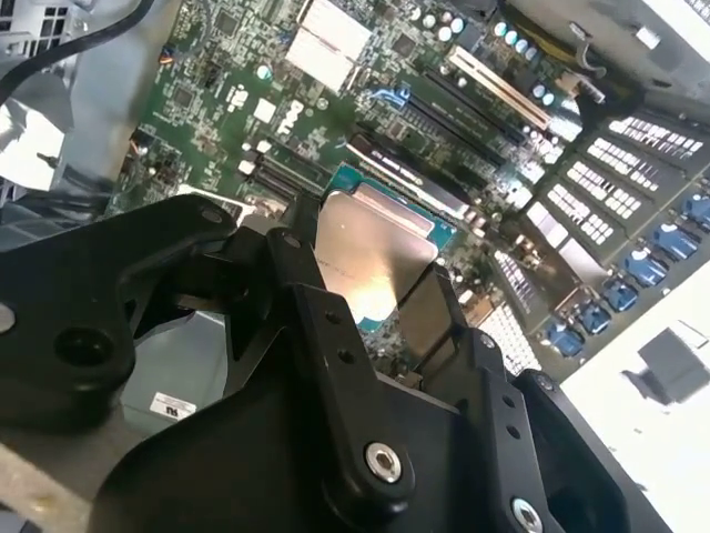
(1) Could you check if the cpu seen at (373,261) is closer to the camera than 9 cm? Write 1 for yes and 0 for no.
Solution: 0
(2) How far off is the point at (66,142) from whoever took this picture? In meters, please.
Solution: 0.251 m.
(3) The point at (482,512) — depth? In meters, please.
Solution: 0.066 m.
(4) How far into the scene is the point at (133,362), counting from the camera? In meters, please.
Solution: 0.064 m.
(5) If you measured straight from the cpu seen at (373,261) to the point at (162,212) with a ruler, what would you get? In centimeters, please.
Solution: 7.1 cm.
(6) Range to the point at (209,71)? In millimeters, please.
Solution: 302 mm.
